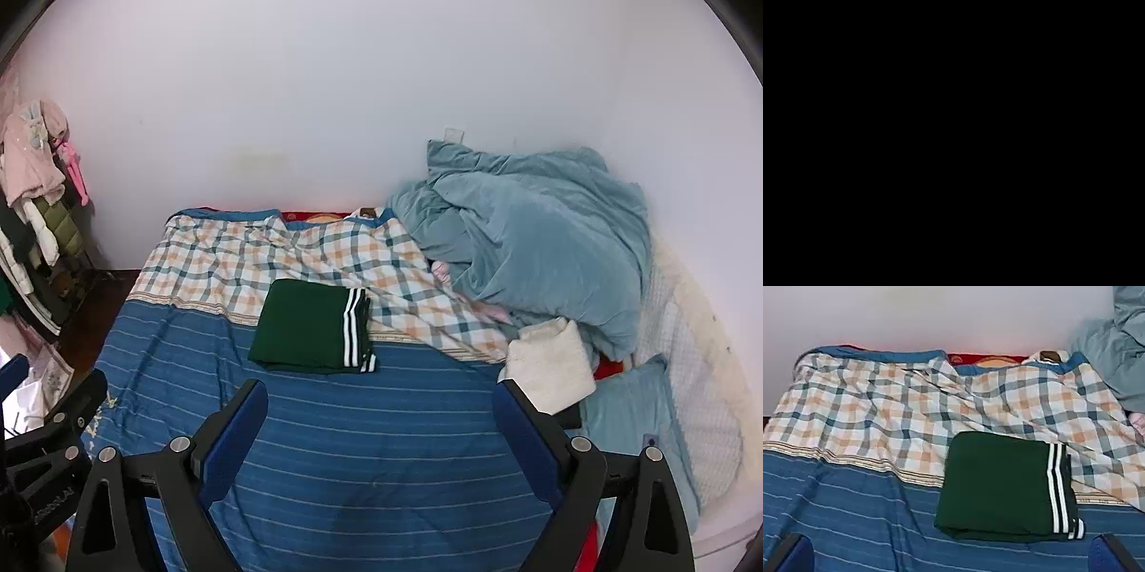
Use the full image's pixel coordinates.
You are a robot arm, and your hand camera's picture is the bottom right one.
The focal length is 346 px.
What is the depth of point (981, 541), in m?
0.73
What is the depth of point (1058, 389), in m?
1.01
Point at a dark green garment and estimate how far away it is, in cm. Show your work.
Pixel: (1006, 487)
Endpoints: (943, 483), (1074, 493)
Size in the image = sqrt((1074 - 943)**2 + (493 - 483)**2) = 131 px
True size ~ 30.2 cm
Depth = focal length * true size / size in the image = 346 * 30.2 / 131 = 79.8 cm
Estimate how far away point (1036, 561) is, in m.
0.69
